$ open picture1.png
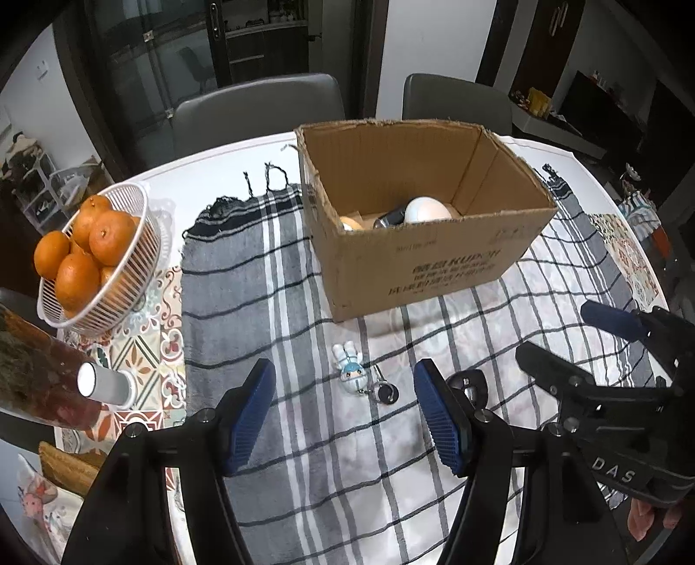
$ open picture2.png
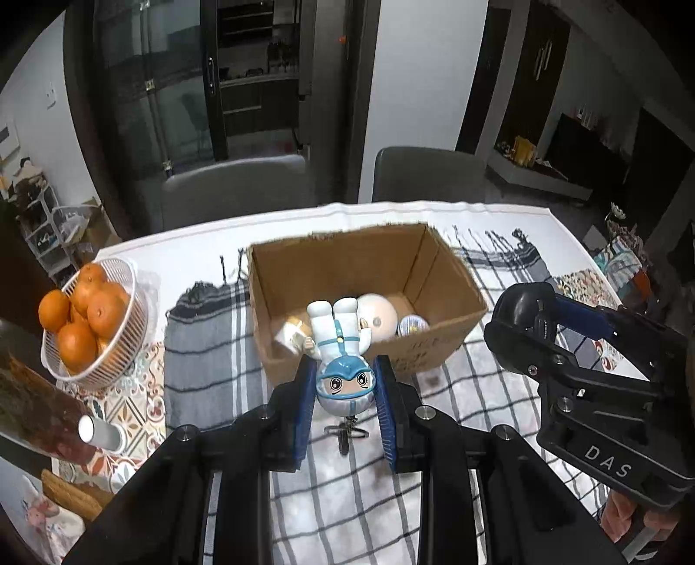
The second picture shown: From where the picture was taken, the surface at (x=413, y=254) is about 14.7 in away.
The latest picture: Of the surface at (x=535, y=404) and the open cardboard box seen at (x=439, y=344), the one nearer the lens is the open cardboard box seen at (x=439, y=344).
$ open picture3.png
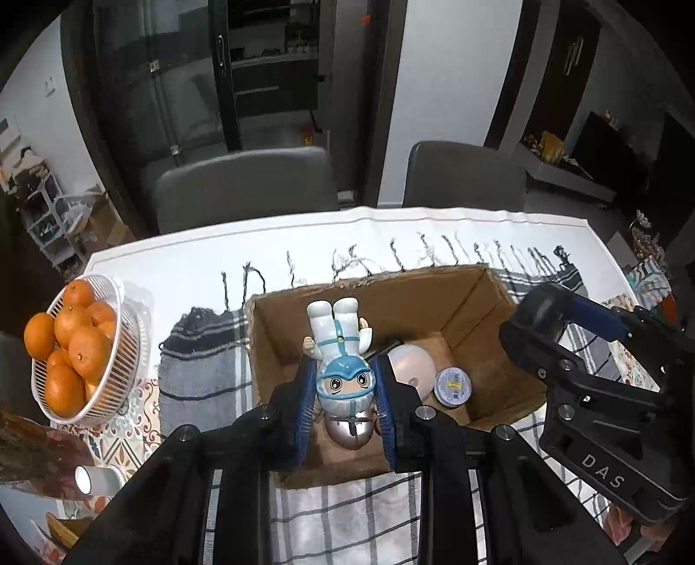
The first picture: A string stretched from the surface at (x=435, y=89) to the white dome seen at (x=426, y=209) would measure 18.2 in.
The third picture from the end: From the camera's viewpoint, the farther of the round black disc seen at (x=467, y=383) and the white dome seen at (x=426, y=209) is the white dome.
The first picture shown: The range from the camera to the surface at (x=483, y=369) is 10.7 in.
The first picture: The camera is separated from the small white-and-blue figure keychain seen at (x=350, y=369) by 9.7 in.
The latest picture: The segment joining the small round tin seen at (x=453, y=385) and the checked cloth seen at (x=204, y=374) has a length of 12.5 in.
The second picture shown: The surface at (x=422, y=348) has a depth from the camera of 10.4 in.
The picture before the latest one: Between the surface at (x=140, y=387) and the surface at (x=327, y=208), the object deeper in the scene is the surface at (x=327, y=208).
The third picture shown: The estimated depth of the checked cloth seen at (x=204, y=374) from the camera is 12.1 in.
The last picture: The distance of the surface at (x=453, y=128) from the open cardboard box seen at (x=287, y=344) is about 55.2 in.
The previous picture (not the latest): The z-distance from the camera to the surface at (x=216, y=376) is 13.3 in.
